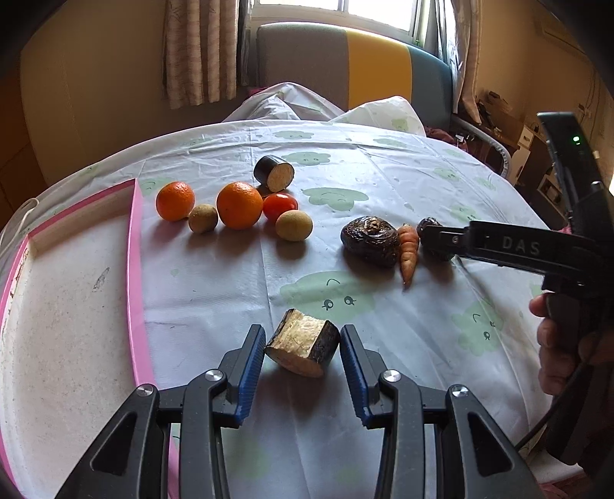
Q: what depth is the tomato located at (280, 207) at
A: Approximately 7.6in.
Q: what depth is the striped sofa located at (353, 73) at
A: Approximately 30.6in.
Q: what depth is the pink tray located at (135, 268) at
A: Approximately 5.6in.
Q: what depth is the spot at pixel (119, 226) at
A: Approximately 7.4in.
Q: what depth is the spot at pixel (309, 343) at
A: Approximately 4.1in.
